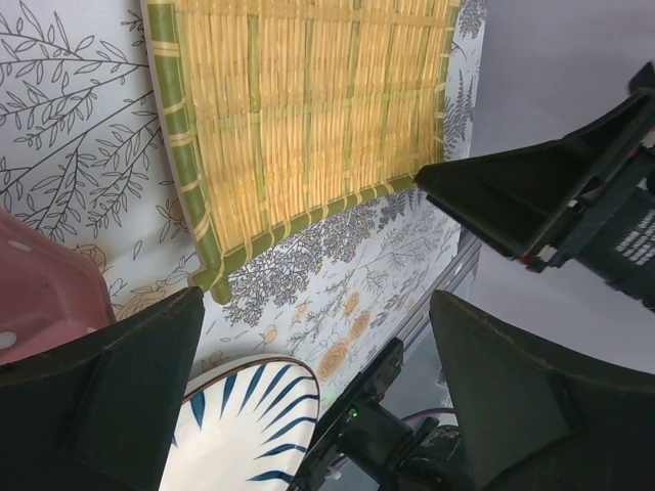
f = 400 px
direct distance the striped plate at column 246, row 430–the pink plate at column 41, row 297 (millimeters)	181
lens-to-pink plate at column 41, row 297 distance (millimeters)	132
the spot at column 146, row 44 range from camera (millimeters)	131
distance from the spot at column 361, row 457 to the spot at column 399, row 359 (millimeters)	121
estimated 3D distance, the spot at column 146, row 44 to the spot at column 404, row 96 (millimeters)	169
